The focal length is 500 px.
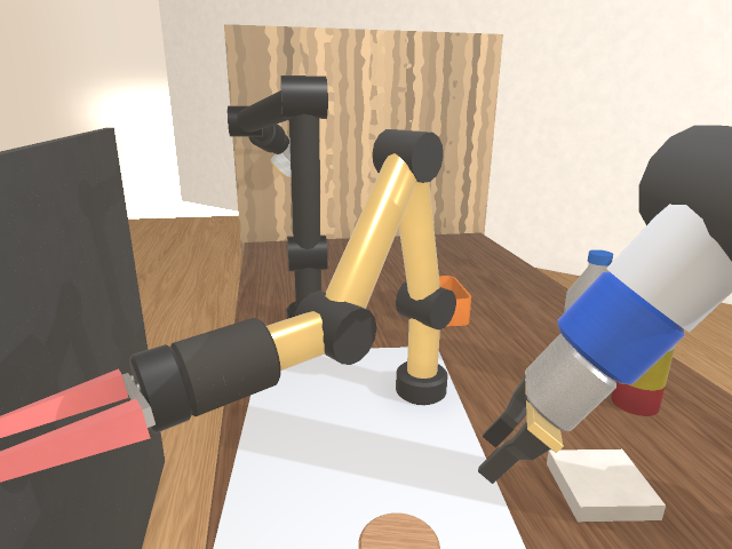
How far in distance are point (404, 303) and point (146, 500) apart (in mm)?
1149

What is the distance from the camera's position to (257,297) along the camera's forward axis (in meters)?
1.040

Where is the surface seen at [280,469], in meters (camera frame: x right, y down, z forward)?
(-0.096, 0.220, 0.566)

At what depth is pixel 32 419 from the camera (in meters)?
0.394

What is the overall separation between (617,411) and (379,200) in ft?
1.470

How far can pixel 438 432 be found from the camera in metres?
0.630

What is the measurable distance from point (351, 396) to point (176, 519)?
101.4cm

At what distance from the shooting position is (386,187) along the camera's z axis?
1.727 feet

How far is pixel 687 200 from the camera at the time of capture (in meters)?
0.253

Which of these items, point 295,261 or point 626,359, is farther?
point 295,261

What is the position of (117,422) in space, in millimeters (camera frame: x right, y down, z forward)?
(-158, 94, 319)

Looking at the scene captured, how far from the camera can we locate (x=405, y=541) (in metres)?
0.345

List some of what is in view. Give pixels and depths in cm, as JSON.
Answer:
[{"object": "box", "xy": [604, 486], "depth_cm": 52.0}]

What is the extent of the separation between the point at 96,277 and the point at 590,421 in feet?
3.285

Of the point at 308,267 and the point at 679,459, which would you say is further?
the point at 308,267

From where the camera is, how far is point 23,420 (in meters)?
0.391

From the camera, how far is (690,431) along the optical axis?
64.0 cm

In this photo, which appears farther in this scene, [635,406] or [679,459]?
[635,406]
